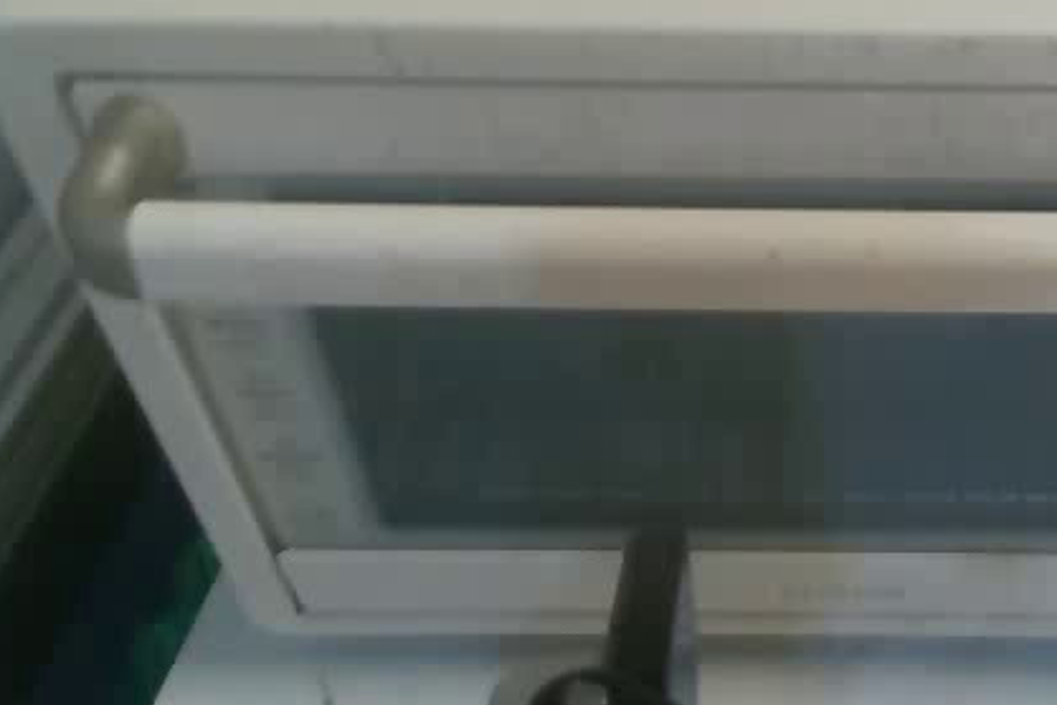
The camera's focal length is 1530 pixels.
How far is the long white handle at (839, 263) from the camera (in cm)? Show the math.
Real size ≈ 2.2 cm
Edges: (839, 309), (840, 210)
Size in the image = √((840 − 839)² + (309 − 210)²) = 99 px
Distance = focal length × real size / size in the image = 1530 × 2.2 / 99 = 34.0 cm
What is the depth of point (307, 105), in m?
0.370
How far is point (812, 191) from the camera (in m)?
0.387
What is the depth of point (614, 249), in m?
0.337
